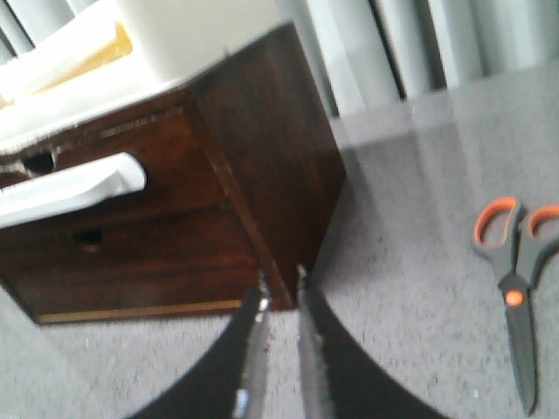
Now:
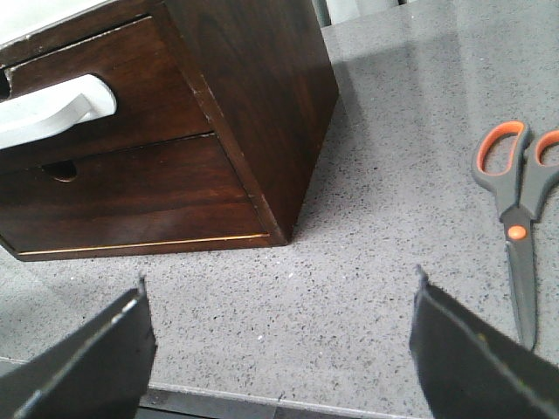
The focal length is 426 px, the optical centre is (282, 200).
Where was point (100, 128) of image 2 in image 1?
[129, 201]
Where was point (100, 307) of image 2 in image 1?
[113, 372]
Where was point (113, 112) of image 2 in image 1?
[142, 186]
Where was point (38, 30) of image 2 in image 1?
[85, 118]
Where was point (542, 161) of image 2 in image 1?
[536, 234]
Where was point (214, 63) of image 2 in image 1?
[233, 143]
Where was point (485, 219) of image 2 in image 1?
[484, 286]
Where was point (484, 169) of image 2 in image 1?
[482, 241]
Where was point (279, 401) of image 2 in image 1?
out of view
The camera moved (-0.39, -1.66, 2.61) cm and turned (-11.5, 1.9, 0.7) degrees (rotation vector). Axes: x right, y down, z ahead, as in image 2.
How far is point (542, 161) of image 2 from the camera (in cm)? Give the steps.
In image 1: (536, 234)
Lens distortion: small
With the camera's turn undone = (536, 234) rotated by (11.5, -1.9, -0.7) degrees = (518, 145)
Disparity in x = 518 - 542 = -24 px
Pixels from centre = 518 - 282 = 236 px
Depth = (focal length * move right - pixels from centre * move ahead) / disparity = (426 * (-0.39) - 236 * 2.61) / (-24) = (-166.14 - 615.96) / (-24) = -782.1 / (-24) = 32.6 cm
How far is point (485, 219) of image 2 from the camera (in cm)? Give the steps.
In image 1: (484, 286)
Lens distortion: small
With the camera's turn undone = (484, 286) rotated by (11.5, -1.9, -0.7) degrees = (464, 196)
Disparity in y = 196 - 219 = -23 px
Pixels from centre = 196 - 200 = -4 px
Depth = (focal length * move down - pixels from centre * move ahead) / disparity = (426 * (-1.66) - (-4) * 2.61) / (-23) = (-707.16 - (-10.44)) / (-23) = -696.72 / (-23) = 30.3 cm
